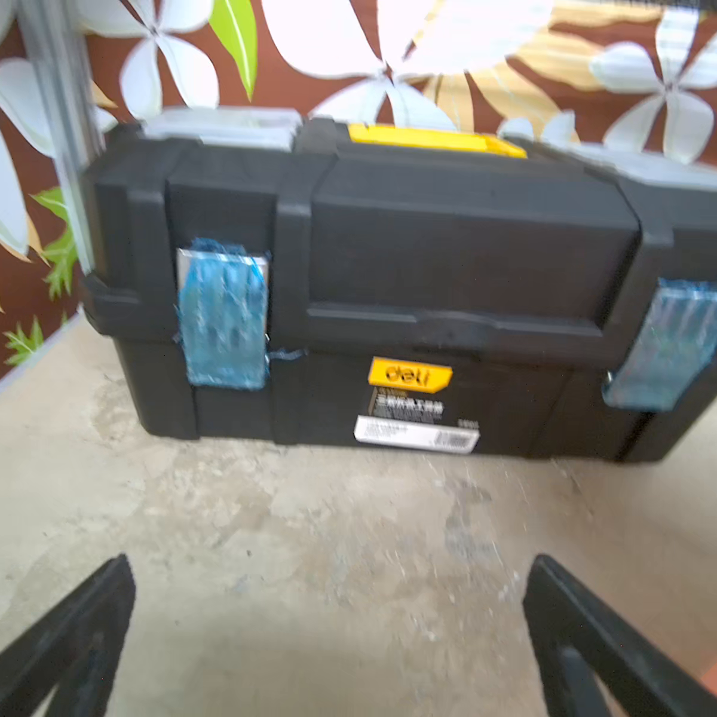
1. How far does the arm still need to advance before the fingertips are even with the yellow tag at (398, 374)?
15.3 centimeters
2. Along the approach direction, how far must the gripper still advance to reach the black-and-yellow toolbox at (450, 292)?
14.7 centimeters
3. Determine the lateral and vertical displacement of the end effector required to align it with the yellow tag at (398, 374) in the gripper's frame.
4.0 centimeters to the right, 3.5 centimeters down
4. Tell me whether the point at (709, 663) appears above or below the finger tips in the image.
below
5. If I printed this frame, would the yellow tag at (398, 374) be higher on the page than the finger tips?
yes
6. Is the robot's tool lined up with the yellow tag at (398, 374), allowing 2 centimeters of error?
no
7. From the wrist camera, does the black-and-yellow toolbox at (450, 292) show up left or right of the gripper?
right
